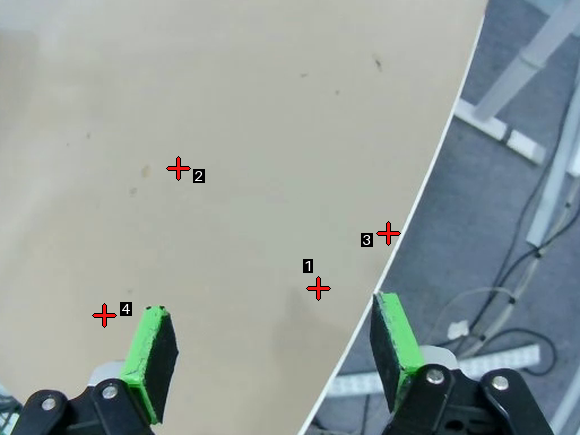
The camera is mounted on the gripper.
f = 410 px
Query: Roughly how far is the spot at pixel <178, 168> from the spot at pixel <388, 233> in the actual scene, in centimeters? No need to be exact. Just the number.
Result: 19
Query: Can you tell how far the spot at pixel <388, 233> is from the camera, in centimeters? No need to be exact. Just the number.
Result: 32
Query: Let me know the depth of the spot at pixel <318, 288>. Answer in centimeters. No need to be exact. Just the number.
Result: 32
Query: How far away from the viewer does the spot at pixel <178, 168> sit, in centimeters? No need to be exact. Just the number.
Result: 35
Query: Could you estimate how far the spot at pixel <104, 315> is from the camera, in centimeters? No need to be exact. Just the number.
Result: 34
